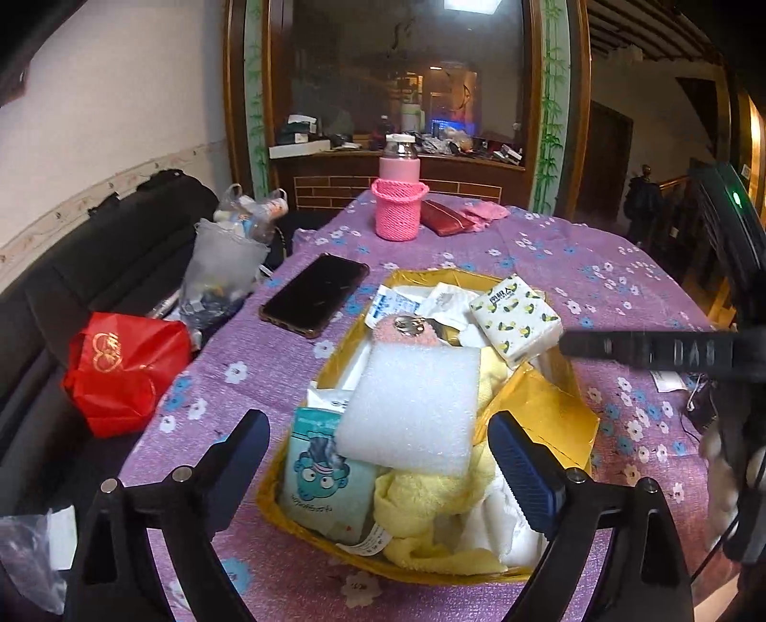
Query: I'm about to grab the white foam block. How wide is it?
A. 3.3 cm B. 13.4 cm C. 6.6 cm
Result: C.
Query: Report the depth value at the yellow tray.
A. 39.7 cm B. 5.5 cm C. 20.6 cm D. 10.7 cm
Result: C.
